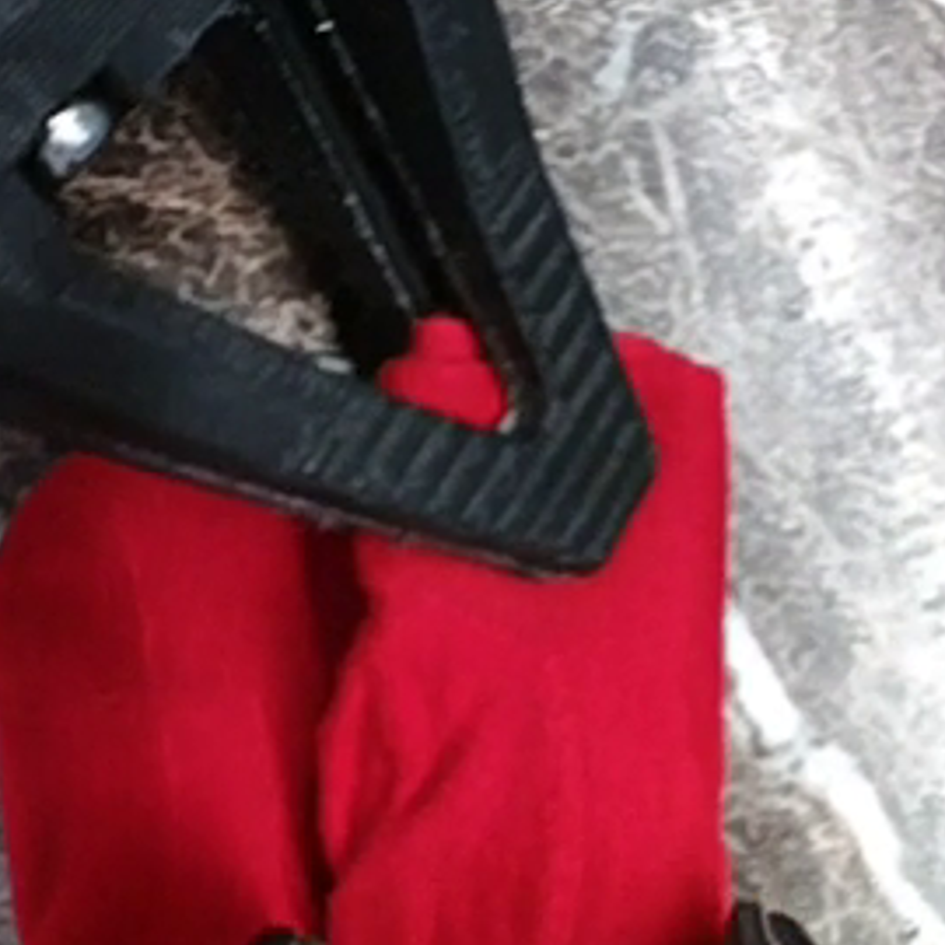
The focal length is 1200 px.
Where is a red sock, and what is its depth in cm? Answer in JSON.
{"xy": [523, 733], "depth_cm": 10.4}
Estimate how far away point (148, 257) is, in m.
0.139
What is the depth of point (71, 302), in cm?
7.6
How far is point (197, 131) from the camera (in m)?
0.142
